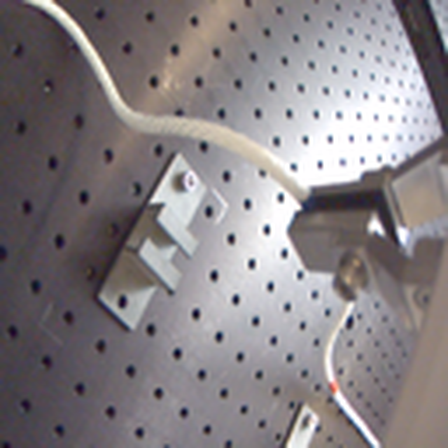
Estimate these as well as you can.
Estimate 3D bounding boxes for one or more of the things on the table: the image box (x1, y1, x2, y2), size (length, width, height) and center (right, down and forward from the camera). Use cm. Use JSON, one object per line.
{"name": "white plastic bracket", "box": [98, 154, 206, 329], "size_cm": [8.6, 3.1, 2.9], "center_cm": [-3.8, 0.8, 21.8]}

